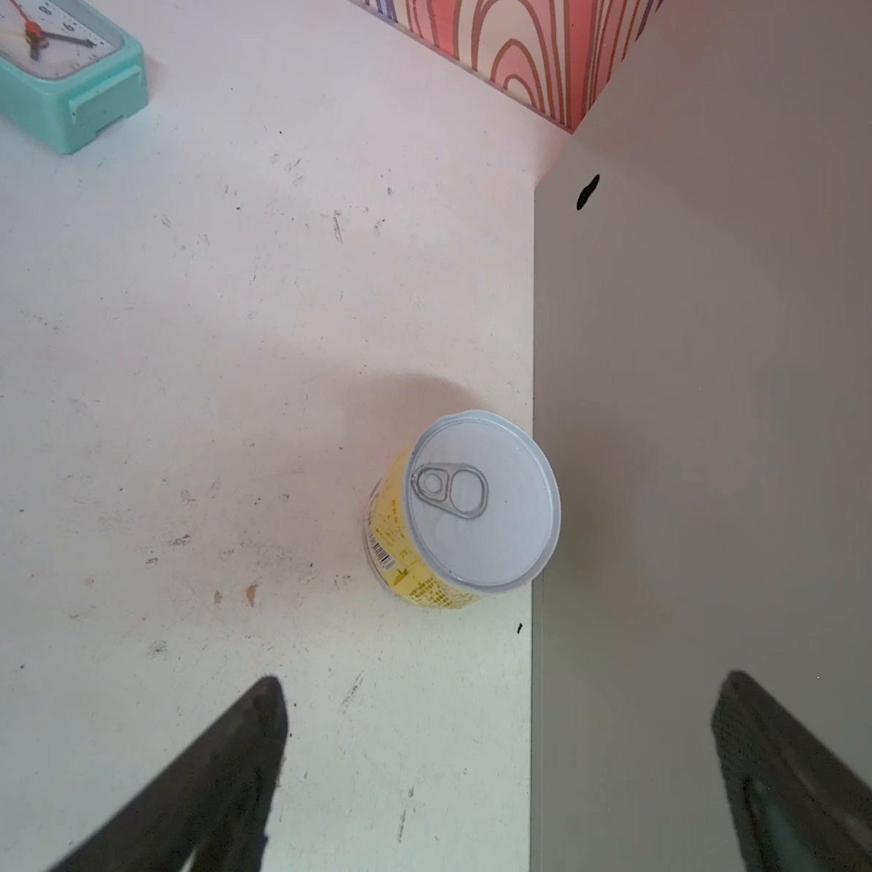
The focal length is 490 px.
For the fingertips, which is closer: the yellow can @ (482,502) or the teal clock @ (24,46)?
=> yellow can
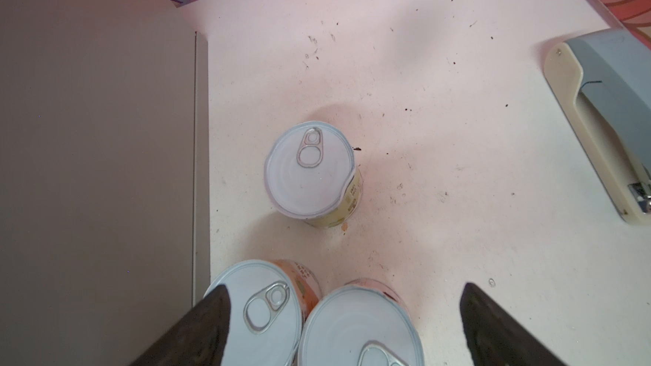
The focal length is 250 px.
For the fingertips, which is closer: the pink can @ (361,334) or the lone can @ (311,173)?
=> pink can
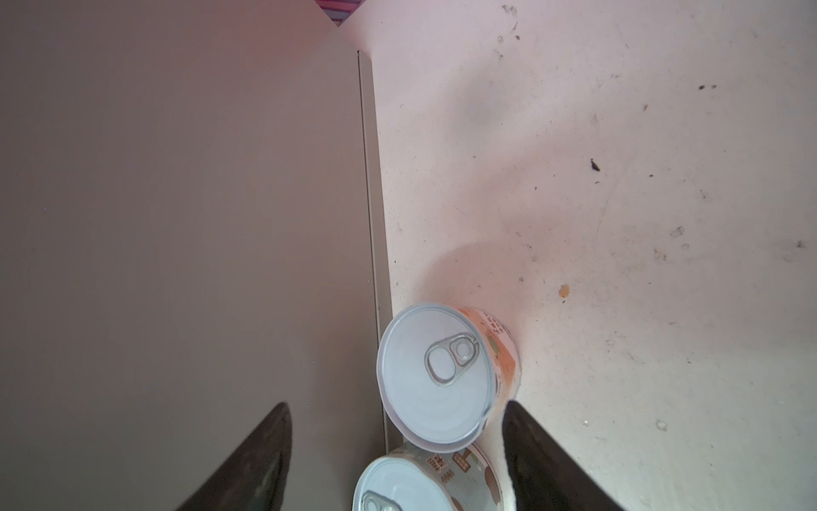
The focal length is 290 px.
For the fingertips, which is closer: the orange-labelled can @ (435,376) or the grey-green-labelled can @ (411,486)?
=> orange-labelled can
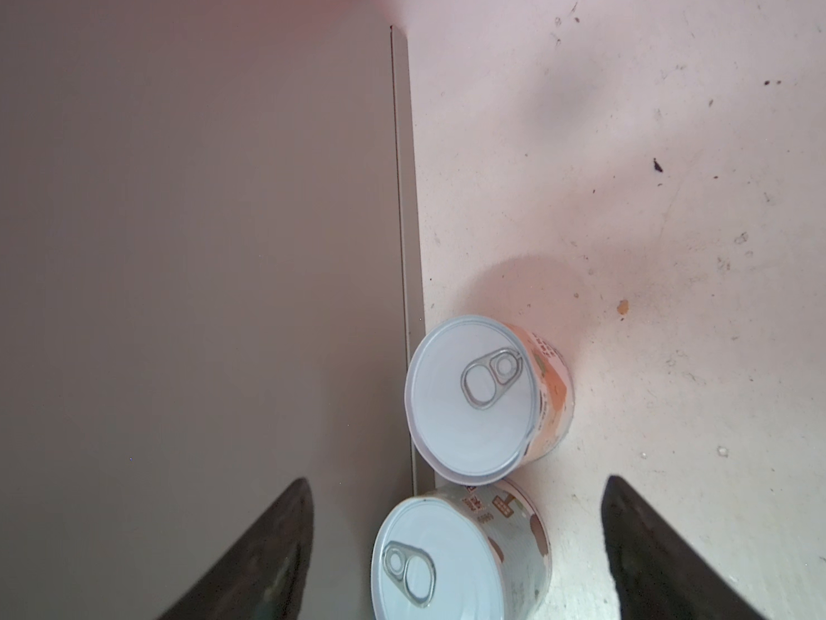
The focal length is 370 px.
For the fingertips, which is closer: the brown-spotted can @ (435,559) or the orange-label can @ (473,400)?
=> orange-label can
